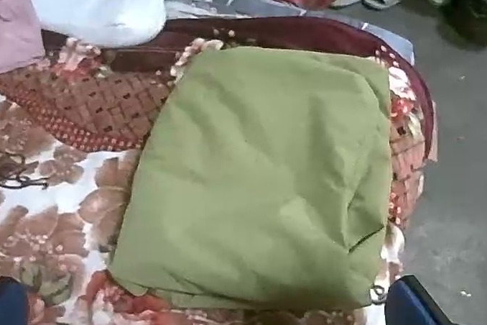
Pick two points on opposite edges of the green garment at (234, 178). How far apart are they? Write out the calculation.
Physical span ≈ 32.2 cm
Edges: (134, 173), (391, 187)
Span in the image = sqrt((391 - 134)^2 + (187 - 173)^2) = 257 px
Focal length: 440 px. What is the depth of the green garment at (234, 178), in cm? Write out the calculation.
Depth = focal length * physical span / span in the image = 440 * 32.2 / 257 = 55.1 cm
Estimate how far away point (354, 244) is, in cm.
47.0
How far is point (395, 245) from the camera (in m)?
0.543
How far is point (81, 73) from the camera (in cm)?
84.8
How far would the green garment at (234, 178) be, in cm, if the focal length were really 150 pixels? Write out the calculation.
Depth = focal length * physical span / span in the image = 150 * 32.2 / 257 = 18.8 cm
